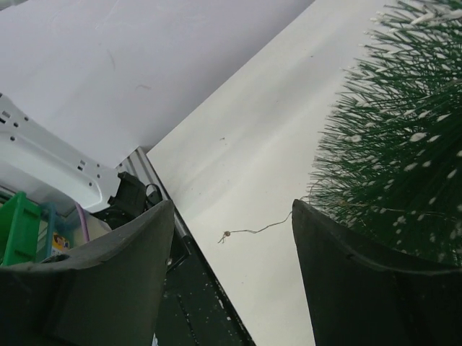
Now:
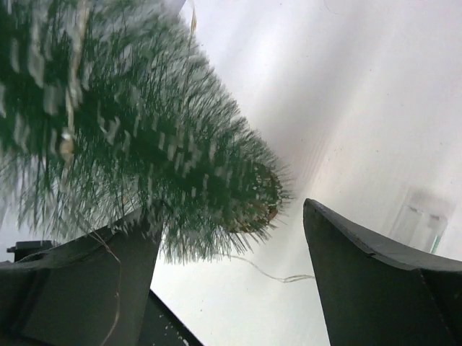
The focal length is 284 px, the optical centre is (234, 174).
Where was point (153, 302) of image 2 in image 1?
[198, 259]
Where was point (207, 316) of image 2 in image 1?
[246, 289]
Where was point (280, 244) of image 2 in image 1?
hidden
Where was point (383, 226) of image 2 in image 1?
hidden
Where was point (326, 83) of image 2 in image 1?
hidden
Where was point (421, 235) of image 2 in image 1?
out of view
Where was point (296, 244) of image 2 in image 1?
hidden
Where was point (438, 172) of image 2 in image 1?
out of view
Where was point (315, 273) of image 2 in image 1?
on the gripper
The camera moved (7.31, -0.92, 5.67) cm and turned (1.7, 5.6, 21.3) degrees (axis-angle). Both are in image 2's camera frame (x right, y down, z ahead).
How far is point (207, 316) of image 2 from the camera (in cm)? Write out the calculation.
Same point in image 1: (246, 289)
Lens distortion: small
Without the rotation = (246, 289) rotated by (-1.7, -5.6, -21.3) degrees = (262, 291)
Parallax in x = 262 - 207 = 55 px
Pixels from centre = 262 - 234 = 28 px
Depth = (focal length · move right - pixels from centre · move ahead) / parallax = (284 · 7.31 - 28 · 5.67) / 55 = (2076.04 - 158.76) / 55 = 1917.28 / 55 = 34.9 cm
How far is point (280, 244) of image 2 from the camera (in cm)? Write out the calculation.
Same point in image 1: hidden, so can't triangulate
Depth by eye ≈ 32.7 cm
